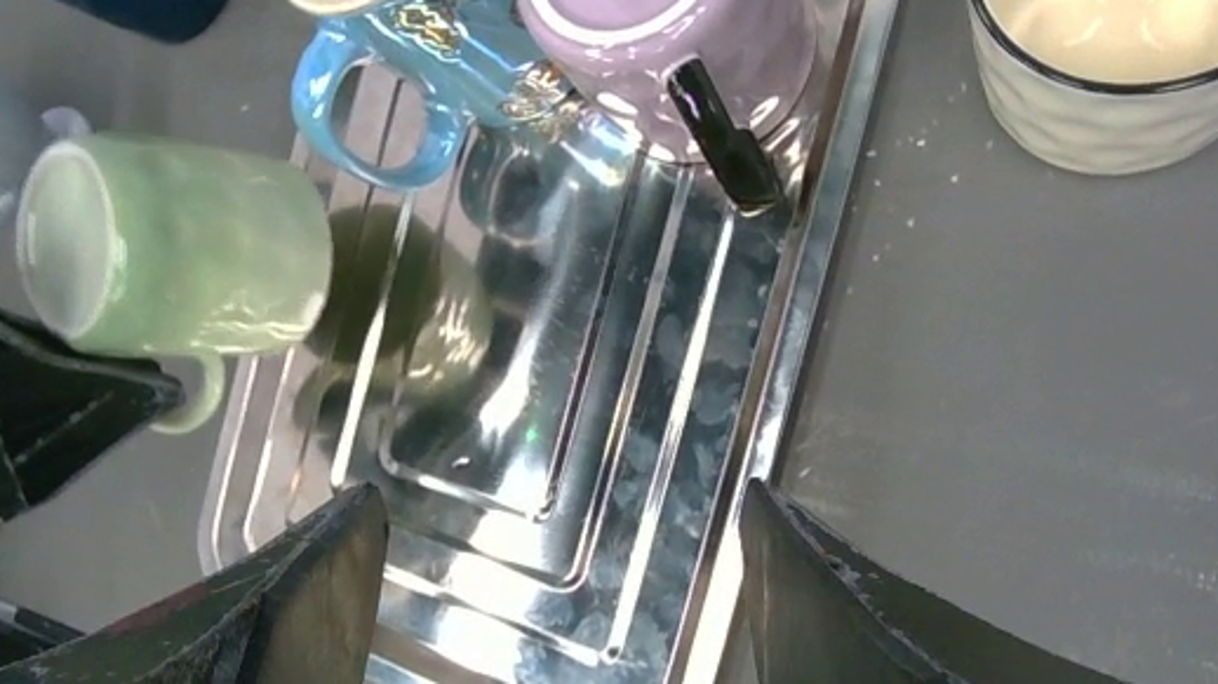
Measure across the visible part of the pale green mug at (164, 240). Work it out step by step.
Real span ≈ 10.9 cm
Edges: (60, 142), (281, 349)
Span in pixels = √((281 - 60)² + (349 - 142)²) = 303 px
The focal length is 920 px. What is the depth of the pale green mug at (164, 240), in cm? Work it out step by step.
Depth = focal length × real span / span in pixels = 920 × 10.9 / 303 = 33.1 cm
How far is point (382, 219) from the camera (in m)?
0.423
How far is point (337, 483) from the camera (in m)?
0.422
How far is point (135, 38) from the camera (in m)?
0.508
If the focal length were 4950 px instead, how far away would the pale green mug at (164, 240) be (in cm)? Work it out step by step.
Depth = focal length × real span / span in pixels = 4950 × 10.9 / 303 = 178.1 cm
